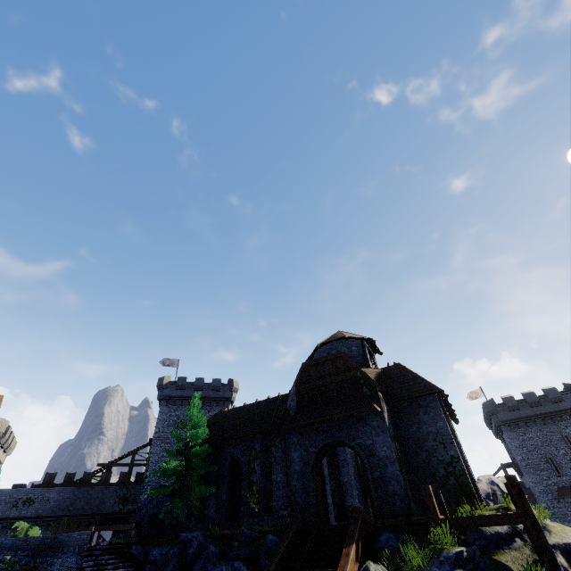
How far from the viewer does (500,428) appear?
40562 millimetres

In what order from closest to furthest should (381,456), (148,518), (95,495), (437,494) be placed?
(437,494), (381,456), (148,518), (95,495)

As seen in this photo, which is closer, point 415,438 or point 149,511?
point 415,438

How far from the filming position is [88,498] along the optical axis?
3359cm

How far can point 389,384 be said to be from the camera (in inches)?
786

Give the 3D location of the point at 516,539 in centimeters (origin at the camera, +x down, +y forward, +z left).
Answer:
(1048, 1179, -952)

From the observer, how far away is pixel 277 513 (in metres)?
18.5

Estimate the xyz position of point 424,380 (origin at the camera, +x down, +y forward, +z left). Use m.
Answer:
(6.25, 18.78, -9.13)

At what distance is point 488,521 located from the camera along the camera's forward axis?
10023 mm

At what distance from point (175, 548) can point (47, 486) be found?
1275 inches

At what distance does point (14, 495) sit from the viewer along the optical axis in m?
31.8

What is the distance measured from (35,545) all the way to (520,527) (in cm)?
2400

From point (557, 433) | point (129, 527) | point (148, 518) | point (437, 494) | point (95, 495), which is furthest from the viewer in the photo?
point (557, 433)

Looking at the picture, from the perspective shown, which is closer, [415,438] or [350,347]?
[415,438]

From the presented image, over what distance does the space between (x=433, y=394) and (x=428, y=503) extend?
8027 mm

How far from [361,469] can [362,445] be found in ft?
35.4

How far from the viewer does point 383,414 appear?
630 inches

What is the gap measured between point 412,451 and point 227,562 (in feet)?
37.2

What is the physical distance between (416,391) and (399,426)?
8.10 ft

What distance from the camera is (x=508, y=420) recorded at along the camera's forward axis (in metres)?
39.7

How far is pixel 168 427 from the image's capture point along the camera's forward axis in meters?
38.9

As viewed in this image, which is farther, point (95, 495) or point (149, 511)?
point (95, 495)

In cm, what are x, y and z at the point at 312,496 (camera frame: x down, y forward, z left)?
(1134, 1534, -146)
